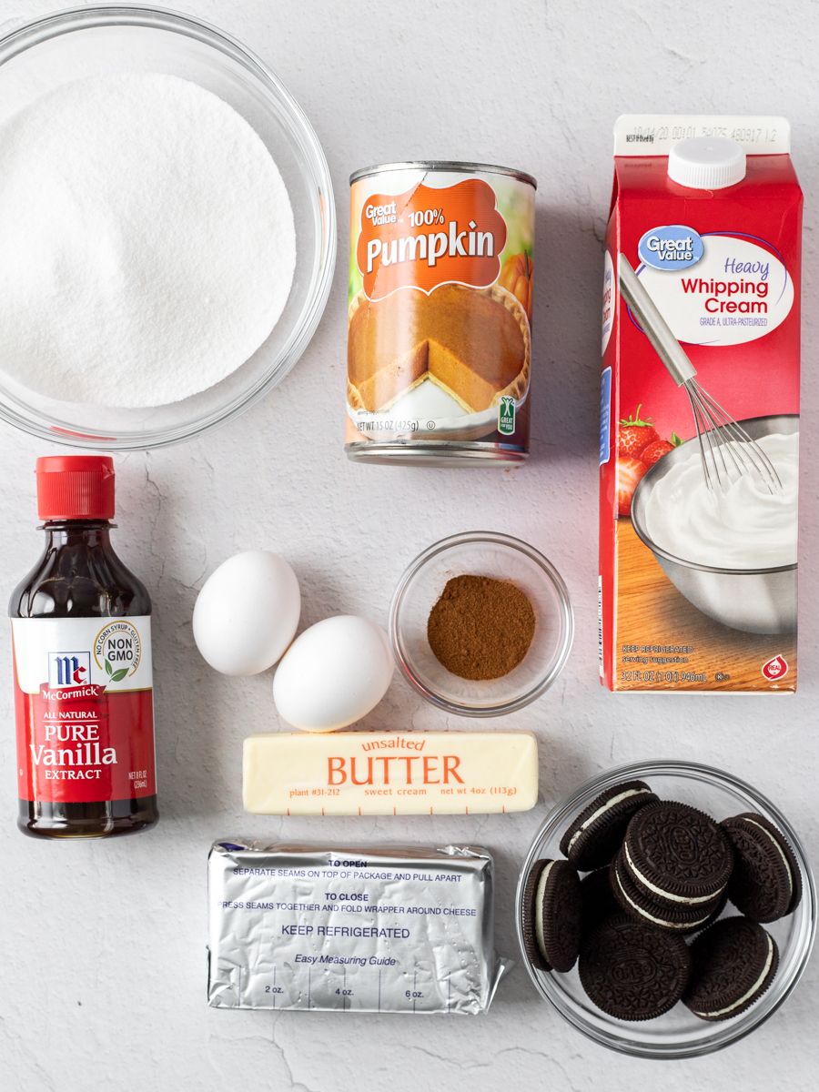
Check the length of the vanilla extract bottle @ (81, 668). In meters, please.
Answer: 0.156 meters
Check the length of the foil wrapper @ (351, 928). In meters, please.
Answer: 0.118 meters
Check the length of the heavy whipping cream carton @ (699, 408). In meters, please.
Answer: 0.228 meters
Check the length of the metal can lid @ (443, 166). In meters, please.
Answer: 0.071 meters
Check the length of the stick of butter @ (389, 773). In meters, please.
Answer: 0.122 meters
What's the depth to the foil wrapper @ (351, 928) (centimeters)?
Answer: 60.7 centimeters
